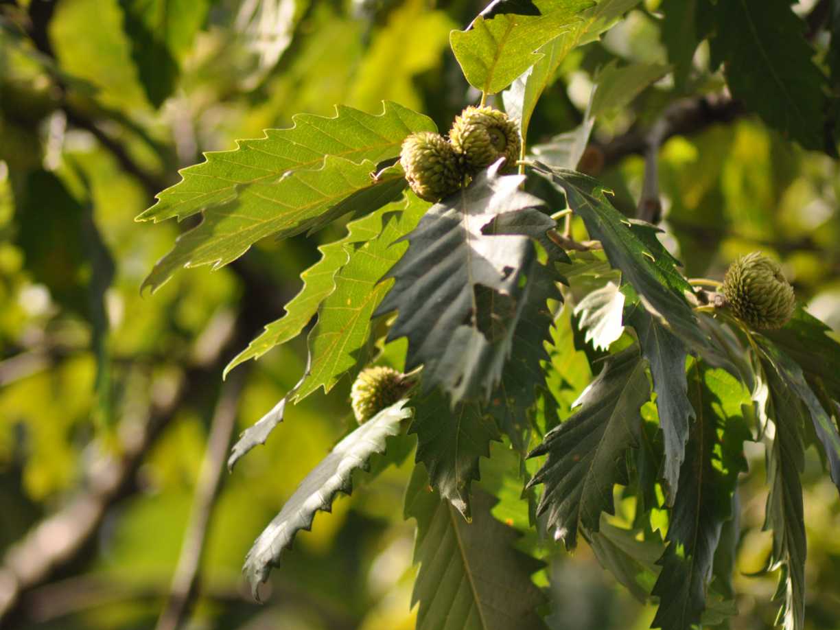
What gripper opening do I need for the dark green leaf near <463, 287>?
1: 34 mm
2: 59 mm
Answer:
1
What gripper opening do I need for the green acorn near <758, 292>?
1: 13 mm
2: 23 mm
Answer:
2
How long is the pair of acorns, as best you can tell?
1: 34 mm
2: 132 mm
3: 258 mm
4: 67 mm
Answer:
1
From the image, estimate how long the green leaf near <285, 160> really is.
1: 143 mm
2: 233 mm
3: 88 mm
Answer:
3
